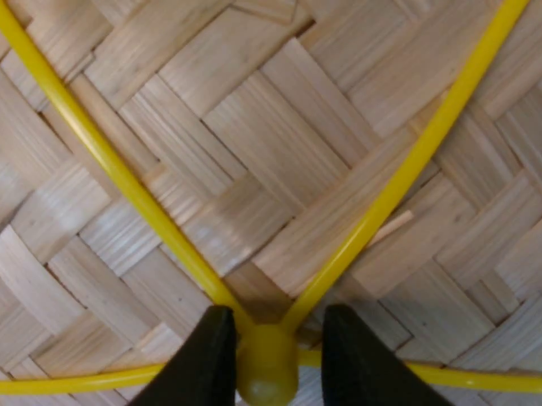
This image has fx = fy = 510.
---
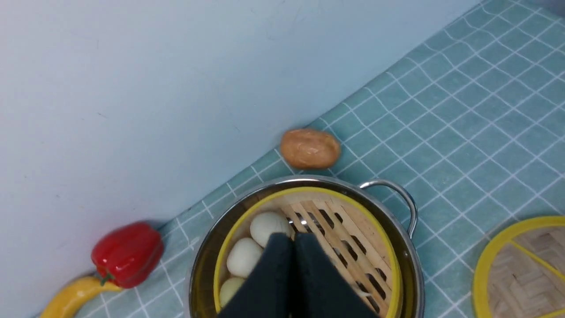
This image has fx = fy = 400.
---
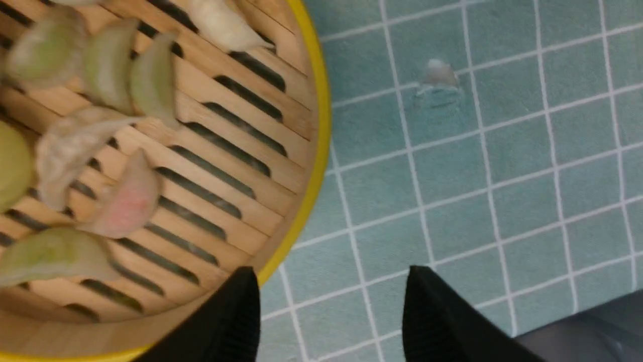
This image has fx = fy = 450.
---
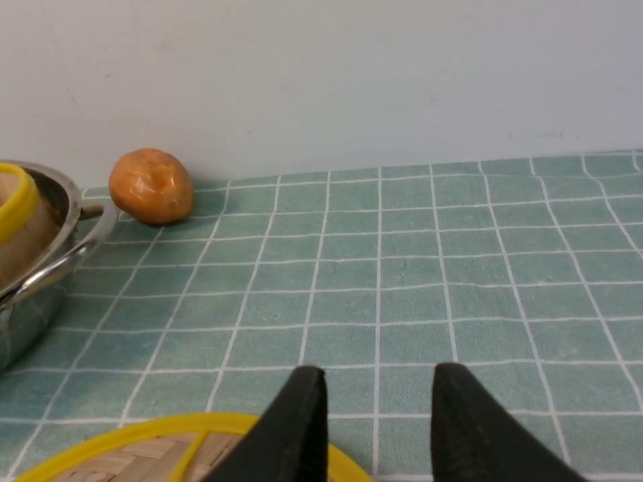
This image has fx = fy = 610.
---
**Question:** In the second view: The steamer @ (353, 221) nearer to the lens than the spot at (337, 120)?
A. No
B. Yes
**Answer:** B. Yes

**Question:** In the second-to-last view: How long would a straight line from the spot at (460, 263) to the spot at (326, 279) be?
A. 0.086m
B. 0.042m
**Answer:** A. 0.086m

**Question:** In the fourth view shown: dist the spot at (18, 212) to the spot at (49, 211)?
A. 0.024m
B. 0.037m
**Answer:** B. 0.037m

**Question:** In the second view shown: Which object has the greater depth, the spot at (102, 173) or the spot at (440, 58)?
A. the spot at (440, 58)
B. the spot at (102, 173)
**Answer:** A. the spot at (440, 58)

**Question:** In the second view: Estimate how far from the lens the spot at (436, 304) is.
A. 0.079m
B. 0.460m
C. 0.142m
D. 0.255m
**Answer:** B. 0.460m

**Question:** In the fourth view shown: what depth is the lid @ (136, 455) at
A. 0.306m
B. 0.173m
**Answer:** A. 0.306m

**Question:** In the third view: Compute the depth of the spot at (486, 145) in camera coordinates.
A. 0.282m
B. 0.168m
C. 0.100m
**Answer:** A. 0.282m

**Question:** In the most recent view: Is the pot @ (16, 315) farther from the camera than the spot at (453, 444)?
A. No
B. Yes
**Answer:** B. Yes

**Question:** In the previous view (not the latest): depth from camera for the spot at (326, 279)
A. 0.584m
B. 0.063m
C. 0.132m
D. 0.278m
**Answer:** D. 0.278m

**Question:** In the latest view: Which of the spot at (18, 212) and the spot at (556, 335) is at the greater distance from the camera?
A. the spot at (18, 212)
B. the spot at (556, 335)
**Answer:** A. the spot at (18, 212)

